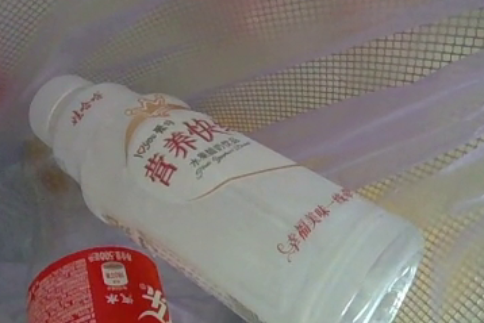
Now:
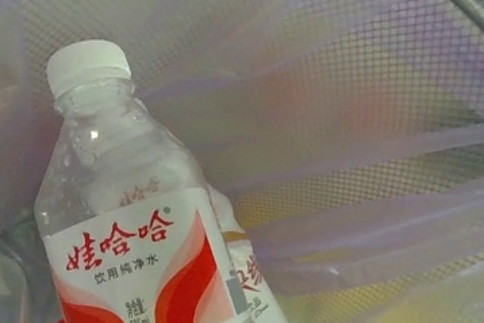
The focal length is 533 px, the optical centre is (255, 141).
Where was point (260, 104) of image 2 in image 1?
[203, 5]
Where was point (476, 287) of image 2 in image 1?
[460, 182]
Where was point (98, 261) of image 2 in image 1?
moved
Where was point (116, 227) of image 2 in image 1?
moved
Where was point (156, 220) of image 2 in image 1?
moved
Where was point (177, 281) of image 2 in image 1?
moved
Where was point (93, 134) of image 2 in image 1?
moved
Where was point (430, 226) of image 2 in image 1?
[405, 121]
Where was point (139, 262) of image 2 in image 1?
moved
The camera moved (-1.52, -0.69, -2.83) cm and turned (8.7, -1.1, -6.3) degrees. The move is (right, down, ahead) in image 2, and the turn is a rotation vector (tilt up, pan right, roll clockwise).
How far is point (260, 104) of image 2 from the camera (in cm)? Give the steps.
Match in image 1: (203, 5)
Lens distortion: small
Without the rotation = (203, 5) rotated by (-8.7, 1.1, 6.3) degrees = (225, 84)
Parallax in x = 225 - 260 = -35 px
Pixels from centre = 225 - 255 = -30 px
Depth = (focal length * move right - pixels from centre * move ahead) / parallax = (533 * (-1.52) - (-30) * (-2.83)) / (-35) = (-810.16 - 84.9) / (-35) = -895.06 / (-35) = 25.6 cm
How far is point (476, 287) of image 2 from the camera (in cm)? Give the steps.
Match in image 1: (460, 182)
Lens distortion: small
Without the rotation = (460, 182) rotated by (-8.7, 1.1, 6.3) degrees = (467, 289)
Parallax in x = 467 - 476 = -9 px, too small to triangulate
Depth ~ 21.7 cm
